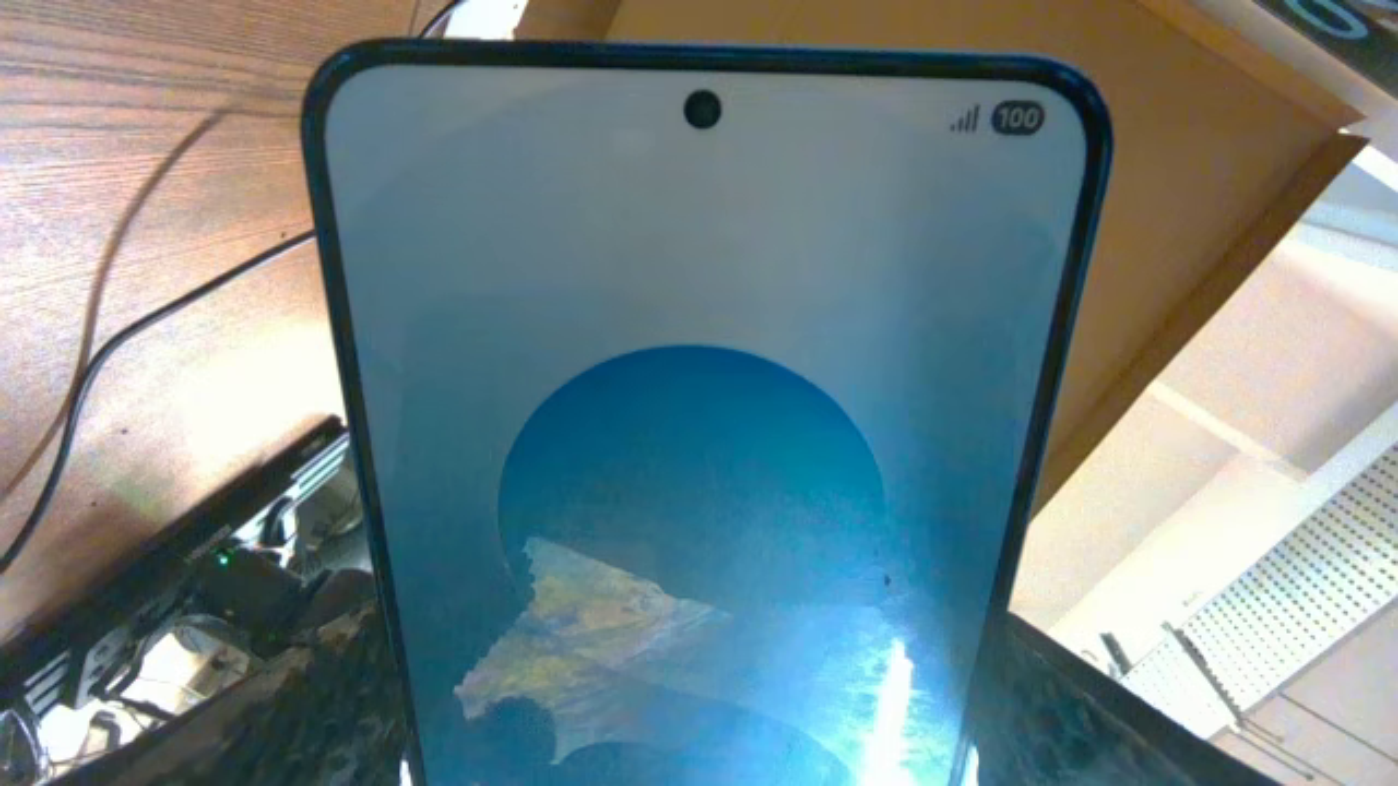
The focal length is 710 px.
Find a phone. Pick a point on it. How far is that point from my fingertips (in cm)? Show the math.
Where the fingertips would meet: pixel (692, 645), depth ≈ 9.5 cm
Phone: pixel (706, 263), depth ≈ 7.1 cm
Forward = object depth − fingertip depth = 7.1 − 9.5 = -2.4 cm
Right of the fingertips ≈ 0.2 cm
Down from the fingertips ≈ -4.7 cm
Straight-line distance = √(forward² + right² + down²) = √((-2.4)² + 0.2² + (-4.7)²) = 5.3 cm
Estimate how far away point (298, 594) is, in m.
0.521
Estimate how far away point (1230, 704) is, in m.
2.438
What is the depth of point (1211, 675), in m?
2.573
